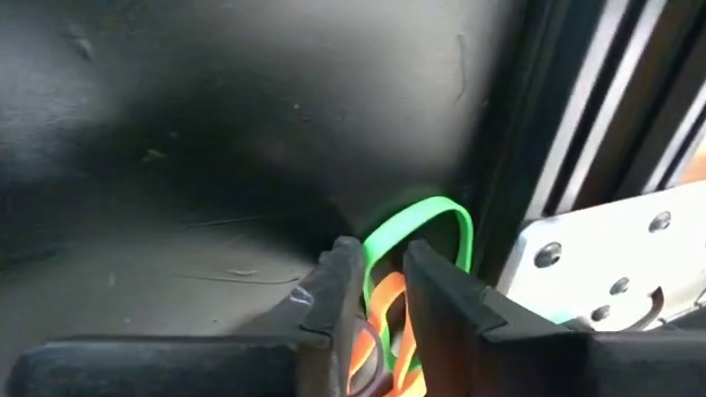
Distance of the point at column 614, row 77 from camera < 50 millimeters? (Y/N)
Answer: N
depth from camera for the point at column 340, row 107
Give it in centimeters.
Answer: 8.0 centimeters
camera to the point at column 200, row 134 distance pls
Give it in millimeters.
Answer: 73 millimeters
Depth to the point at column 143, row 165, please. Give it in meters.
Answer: 0.071 meters
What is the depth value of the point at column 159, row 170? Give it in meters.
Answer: 0.073 meters
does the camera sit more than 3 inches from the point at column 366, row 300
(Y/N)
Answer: Y
